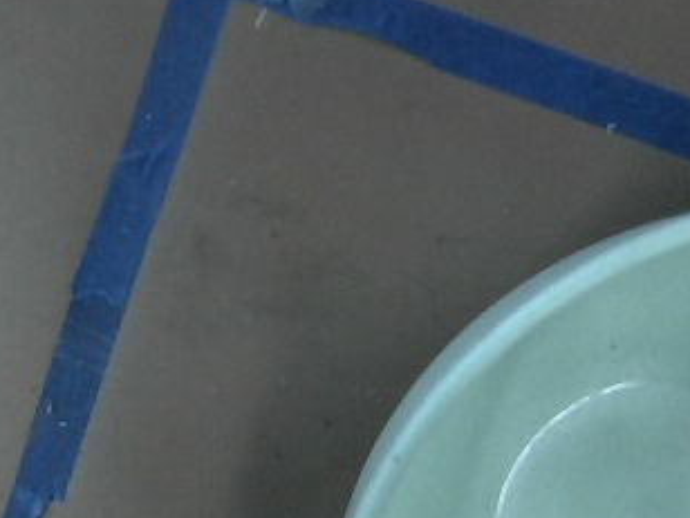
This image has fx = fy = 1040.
**Estimate the real-world distance between the surface at <99, 102> and the surface at <341, 317>.**
5.8 centimeters

**Range to the surface at <644, 317>?**
19.1 centimeters

**the depth at the surface at <341, 317>?**
19.4 centimeters

**What's the camera depth reading for the surface at <254, 321>?**
19.1 centimeters

**Estimate depth: the surface at <191, 185>.**
18.6 centimeters

**The surface at <648, 54> — depth?**
19.5 centimeters

**How far off is the surface at <99, 102> from whoever took this picture?**
18.2 centimeters

**What distance separates the surface at <552, 250> from the camera?**
19.7 centimeters

